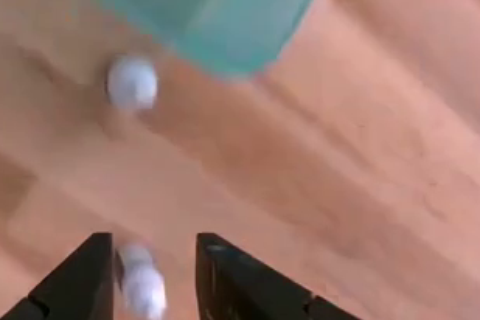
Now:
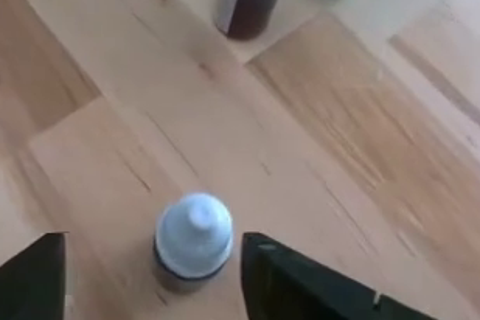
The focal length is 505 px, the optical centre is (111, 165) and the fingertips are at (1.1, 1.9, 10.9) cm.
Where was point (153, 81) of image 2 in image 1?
[73, 154]
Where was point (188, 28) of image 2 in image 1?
[85, 102]
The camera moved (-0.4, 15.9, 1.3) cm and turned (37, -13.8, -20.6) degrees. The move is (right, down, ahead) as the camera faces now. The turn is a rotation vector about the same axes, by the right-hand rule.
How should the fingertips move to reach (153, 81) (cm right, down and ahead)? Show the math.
In image 1: (73, 154)
Lens distortion: small
Without the rotation = (73, 154) rotated by (-37, 13.8, 20.6) degrees = (140, 532)
Parallax in y = 532 - 81 = 451 px
Pixels from centre = 532 - 165 = 367 px
Depth = (focal length * move down - pixels from centre * move ahead) / parallax = (505 * 15.9 - 367 * 1.3) / 451 = (8029.5 - 477.1) / 451 = 7552.4 / 451 = 16.7 cm
Right of the camera = (x - centre x) * depth / focal length = (153 - 111) * 16.7 / 505 = 1.4 cm
Down from the camera = (y - centre y) * depth / focal length = (81 - 165) * 16.7 / 505 = -2.8 cm
From the fingertips = (right, down, depth) - fingertips = (1.4, -2.8, 16.7) - (1.1, 1.9, 10.9) = (0.3, -4.7, 5.8) cm
Between the fingers? no
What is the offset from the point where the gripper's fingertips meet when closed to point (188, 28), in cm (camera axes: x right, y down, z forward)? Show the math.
In image 1: (85, 102)
Lens distortion: small
Without the rotation = (85, 102) rotated by (-37, 13.8, 20.6) degrees = (176, 470)
Parallax in y = 470 - 28 = 442 px
Pixels from centre = 470 - 165 = 305 px
Depth = (focal length * move down - pixels from centre * move ahead) / parallax = (505 * 15.9 - 305 * 1.3) / 442 = (8029.5 - 396.5) / 442 = 7633 / 442 = 17.3 cm
Right of the camera = (x - centre x) * depth / focal length = (188 - 111) * 17.3 / 505 = 2.6 cm
Down from the camera = (y - centre y) * depth / focal length = (28 - 165) * 17.3 / 505 = -4.7 cm
From the fingertips = (right, down, depth) - fingertips = (2.6, -4.7, 17.3) - (1.1, 1.9, 10.9) = (1.5, -6.6, 6.4) cm
Between the fingers? no
